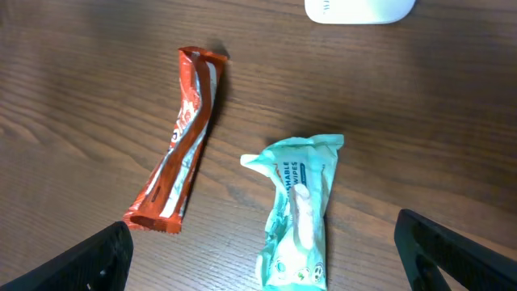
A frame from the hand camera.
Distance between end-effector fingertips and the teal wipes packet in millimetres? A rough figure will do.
103 millimeters

